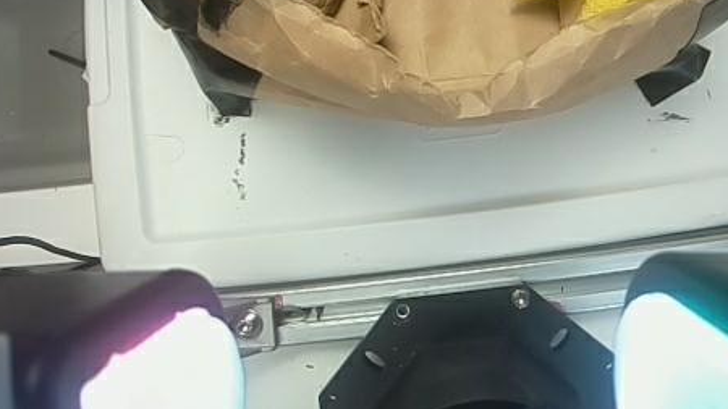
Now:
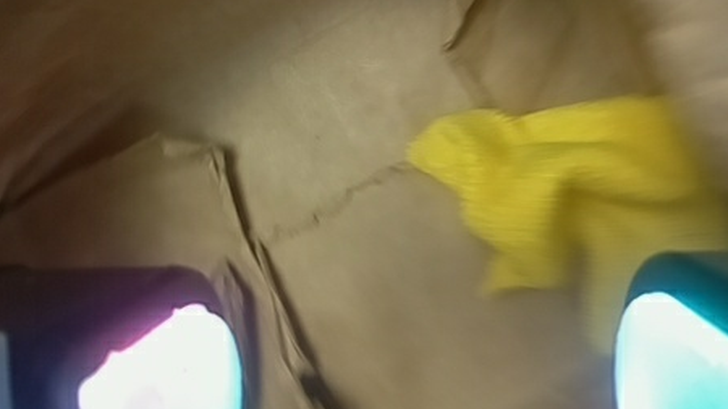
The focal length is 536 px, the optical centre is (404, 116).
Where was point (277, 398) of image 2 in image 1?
[352, 13]
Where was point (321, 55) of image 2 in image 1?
out of view
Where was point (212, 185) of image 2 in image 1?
out of view
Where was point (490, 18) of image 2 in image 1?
out of view
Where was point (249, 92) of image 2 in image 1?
out of view
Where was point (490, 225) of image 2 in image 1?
out of view
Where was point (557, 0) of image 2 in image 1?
out of view
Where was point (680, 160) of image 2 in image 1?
out of view
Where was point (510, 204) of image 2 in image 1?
out of view
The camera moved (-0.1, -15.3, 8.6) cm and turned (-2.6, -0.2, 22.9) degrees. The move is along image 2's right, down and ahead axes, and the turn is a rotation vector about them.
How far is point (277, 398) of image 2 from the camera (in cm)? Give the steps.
In image 1: (352, 13)
Lens distortion: too large to triangulate
Depth ≈ 18.9 cm
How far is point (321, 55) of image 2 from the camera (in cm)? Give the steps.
In image 1: out of view, so can't triangulate
Depth ≈ 20.5 cm
